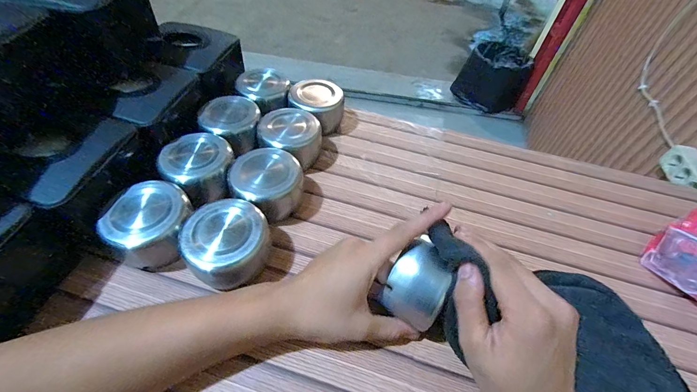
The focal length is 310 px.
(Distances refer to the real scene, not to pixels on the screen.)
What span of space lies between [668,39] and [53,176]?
138.5cm

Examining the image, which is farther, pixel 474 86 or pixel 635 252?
pixel 474 86

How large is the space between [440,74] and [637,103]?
1356mm

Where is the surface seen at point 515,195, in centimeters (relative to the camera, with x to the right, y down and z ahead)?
(22.9, -0.1, 43.2)

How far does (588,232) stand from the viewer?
1.301ft

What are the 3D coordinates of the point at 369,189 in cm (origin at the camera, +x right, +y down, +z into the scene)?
(2.8, -0.9, 41.8)

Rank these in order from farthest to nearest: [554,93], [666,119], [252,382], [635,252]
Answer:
[554,93]
[666,119]
[635,252]
[252,382]

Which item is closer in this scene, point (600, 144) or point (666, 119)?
point (666, 119)

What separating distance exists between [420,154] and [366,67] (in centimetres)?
200.2

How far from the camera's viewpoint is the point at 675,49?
2.822ft

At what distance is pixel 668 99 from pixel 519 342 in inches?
40.68

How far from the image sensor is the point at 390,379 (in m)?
0.28

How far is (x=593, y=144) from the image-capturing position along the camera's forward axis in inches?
44.23

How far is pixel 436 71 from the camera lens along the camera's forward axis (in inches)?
87.12

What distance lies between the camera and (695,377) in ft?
0.97

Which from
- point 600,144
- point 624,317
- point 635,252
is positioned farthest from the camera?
point 600,144

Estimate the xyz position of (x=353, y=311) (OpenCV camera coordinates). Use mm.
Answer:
(4, 95, 259)

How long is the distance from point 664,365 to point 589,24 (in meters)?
1.58

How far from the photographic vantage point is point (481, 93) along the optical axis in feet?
5.98

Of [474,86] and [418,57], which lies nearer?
[474,86]

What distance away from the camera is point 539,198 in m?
0.43

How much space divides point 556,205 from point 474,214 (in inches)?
4.86

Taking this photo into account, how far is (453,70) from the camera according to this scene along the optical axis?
7.257 feet
